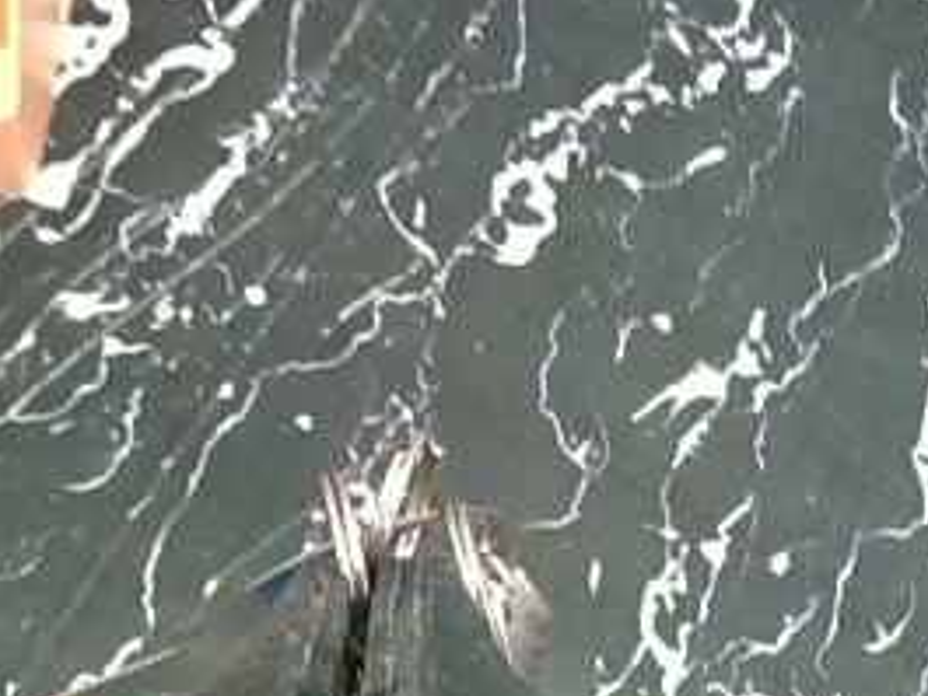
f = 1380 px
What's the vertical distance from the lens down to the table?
About 39.2 centimeters.
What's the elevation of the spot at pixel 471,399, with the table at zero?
About 0.0 centimeters.
